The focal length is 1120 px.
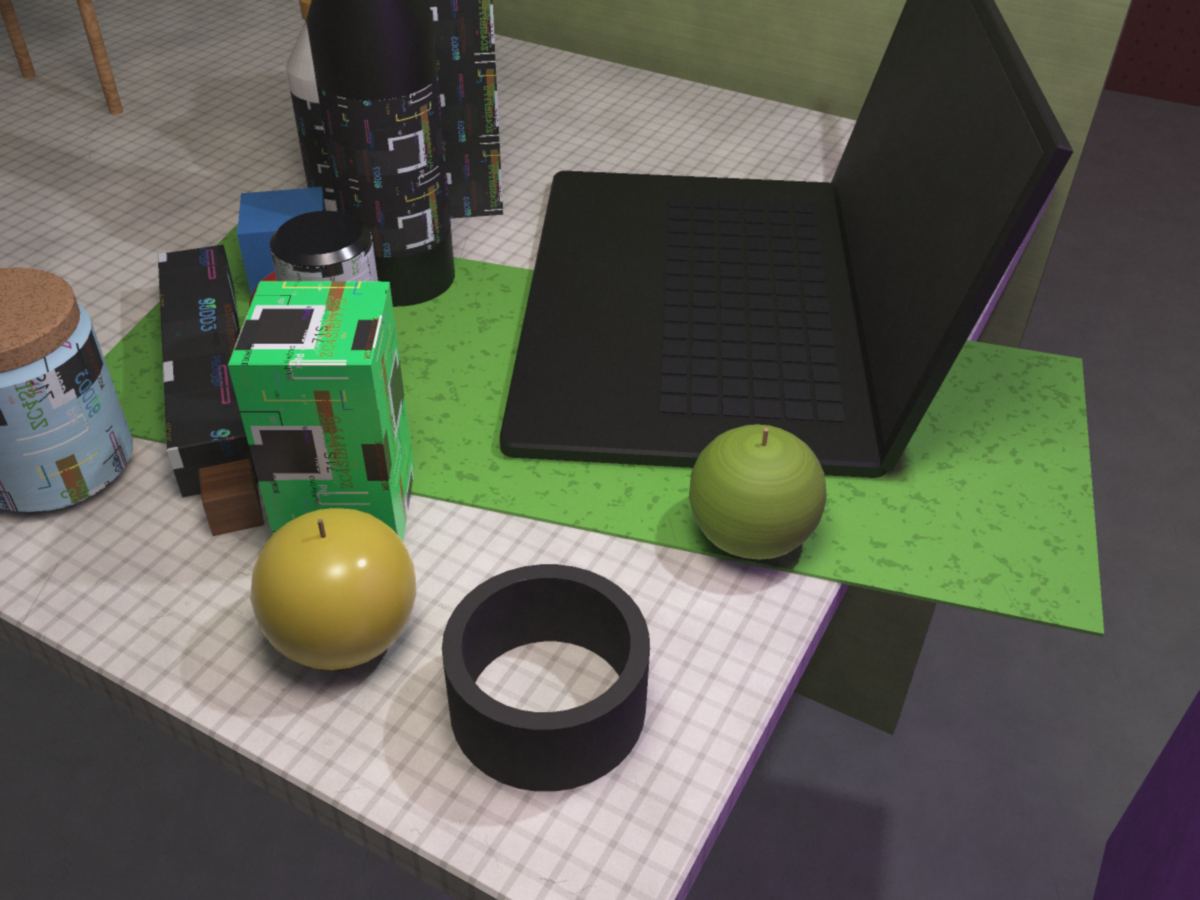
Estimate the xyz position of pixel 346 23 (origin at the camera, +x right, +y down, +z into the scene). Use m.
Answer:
(-0.147, -0.248, 0.650)

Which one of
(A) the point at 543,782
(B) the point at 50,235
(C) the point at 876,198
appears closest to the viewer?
(A) the point at 543,782

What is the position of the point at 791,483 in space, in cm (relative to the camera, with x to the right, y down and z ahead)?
(9.6, 1.7, 56.2)

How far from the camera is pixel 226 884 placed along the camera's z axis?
136.1cm

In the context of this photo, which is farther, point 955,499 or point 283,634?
point 955,499

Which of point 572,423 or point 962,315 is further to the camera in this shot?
point 572,423

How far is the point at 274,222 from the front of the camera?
0.75 m

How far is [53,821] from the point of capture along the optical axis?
1.42 m

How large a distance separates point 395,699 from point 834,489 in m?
0.28

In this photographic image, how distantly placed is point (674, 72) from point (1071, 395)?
0.56 meters

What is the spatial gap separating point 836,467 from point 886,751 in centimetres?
98.4

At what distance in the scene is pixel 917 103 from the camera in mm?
720

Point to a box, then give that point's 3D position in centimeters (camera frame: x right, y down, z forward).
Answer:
(199, 363), at (-23.8, -5.1, 66.6)

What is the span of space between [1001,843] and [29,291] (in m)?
1.29

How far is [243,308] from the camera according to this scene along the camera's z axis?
0.77 m

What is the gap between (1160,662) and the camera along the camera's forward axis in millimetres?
1630

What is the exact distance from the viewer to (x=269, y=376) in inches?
20.37

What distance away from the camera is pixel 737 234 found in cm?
82.9
